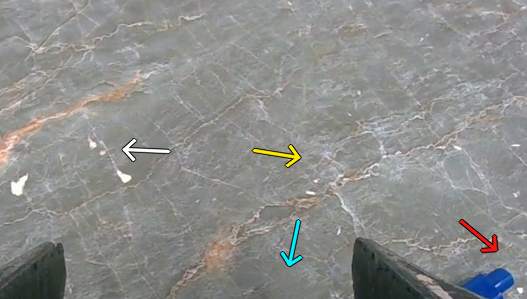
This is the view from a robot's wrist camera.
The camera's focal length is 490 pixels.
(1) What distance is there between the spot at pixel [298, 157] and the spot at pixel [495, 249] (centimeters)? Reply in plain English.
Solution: I get 9.5 centimetres.
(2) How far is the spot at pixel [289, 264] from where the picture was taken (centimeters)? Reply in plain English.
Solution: Its depth is about 20.7 centimetres.
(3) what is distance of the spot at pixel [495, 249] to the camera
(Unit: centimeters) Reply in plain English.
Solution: I'd estimate 22.2 centimetres.
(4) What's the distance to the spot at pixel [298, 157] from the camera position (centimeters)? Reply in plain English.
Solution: Roughly 23.7 centimetres from the viewpoint.
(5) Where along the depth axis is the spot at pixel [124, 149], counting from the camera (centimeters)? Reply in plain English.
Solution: I'd say 22.9 centimetres.
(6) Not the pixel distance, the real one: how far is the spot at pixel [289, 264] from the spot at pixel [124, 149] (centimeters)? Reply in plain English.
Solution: Around 9.3 centimetres, point to point.
